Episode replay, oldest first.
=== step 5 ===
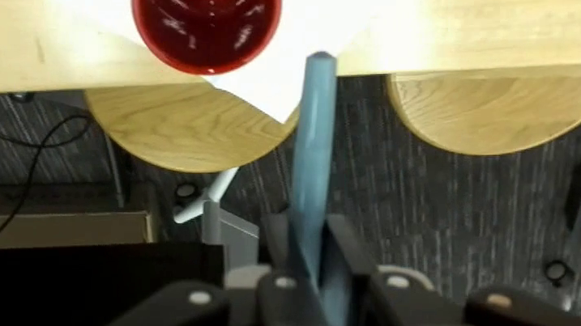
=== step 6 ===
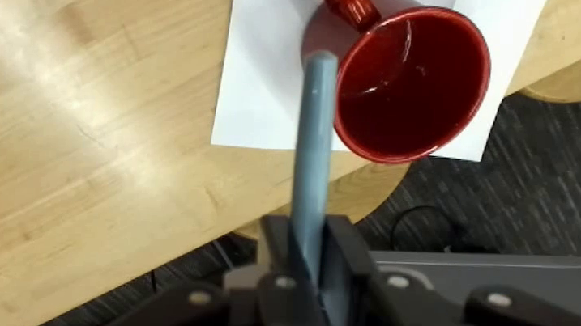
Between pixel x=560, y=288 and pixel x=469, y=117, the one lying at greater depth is pixel x=560, y=288.
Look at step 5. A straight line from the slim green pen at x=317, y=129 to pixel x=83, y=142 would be 141.8 cm long.
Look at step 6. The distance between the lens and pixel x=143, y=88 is 36.9 cm.
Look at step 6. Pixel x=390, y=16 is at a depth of 31.2 cm.
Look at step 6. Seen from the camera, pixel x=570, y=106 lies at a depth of 163.8 cm.
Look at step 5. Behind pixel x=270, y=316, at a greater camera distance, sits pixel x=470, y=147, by 80.4 cm.
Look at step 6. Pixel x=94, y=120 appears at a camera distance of 37.0 cm.
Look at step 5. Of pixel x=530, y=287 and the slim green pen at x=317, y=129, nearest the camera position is the slim green pen at x=317, y=129.
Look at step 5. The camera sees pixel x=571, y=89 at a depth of 87.5 cm.
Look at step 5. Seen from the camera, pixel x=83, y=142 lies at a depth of 146.8 cm.
